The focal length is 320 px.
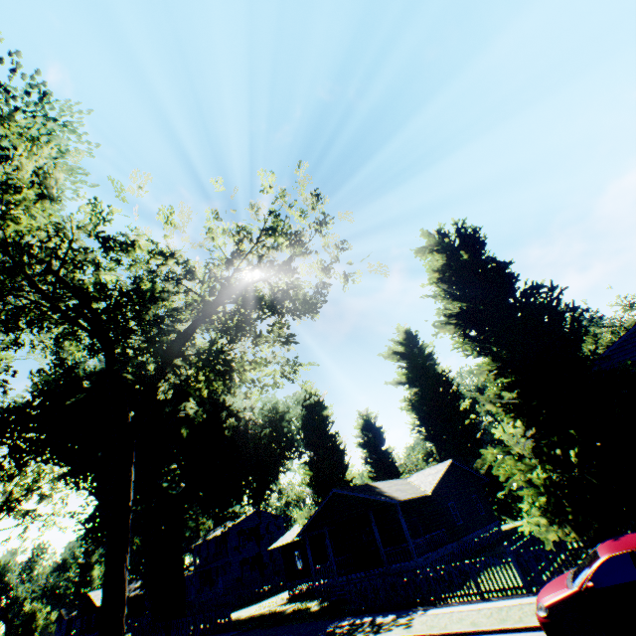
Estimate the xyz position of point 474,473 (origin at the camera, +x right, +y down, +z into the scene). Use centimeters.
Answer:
(1548, 1538, 3145)

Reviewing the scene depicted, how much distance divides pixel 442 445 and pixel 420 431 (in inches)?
119

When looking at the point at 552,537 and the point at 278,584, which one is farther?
the point at 278,584

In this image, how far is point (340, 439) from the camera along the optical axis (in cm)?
3900

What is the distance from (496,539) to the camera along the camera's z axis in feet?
92.2

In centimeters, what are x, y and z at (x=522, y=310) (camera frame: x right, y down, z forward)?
(843, -31, 1312)

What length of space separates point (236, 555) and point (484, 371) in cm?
4604

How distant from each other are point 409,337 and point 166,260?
38.1m

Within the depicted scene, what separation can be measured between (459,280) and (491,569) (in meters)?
12.2

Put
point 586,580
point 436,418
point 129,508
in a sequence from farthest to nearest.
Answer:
1. point 436,418
2. point 586,580
3. point 129,508

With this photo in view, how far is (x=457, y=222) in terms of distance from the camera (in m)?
15.9

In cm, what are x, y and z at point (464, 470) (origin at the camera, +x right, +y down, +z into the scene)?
(1443, 1501, 3130)

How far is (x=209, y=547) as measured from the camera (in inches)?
1852

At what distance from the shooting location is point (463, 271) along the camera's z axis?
15656 mm

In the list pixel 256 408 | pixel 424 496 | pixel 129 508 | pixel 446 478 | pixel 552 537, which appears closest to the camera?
pixel 129 508

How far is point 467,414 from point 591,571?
1225 inches

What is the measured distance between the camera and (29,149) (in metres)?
8.23

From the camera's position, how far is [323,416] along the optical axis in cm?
4094

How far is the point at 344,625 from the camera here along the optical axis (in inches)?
590

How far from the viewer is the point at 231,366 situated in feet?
25.9

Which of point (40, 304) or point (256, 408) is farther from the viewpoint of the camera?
point (256, 408)

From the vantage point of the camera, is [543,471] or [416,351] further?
[416,351]

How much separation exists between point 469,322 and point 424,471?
71.7 ft
